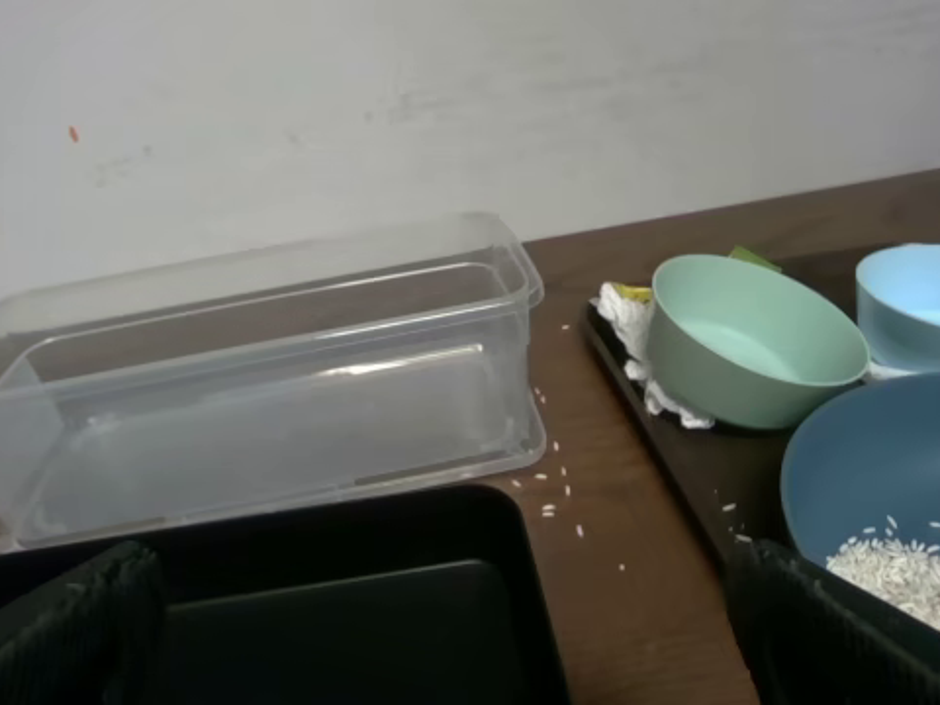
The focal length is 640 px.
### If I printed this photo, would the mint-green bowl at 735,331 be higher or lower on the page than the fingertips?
higher

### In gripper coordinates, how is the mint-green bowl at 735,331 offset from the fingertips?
right 18.4 centimeters, down 9.1 centimeters and forward 29.4 centimeters

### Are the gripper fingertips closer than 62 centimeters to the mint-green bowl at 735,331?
yes

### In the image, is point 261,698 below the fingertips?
yes

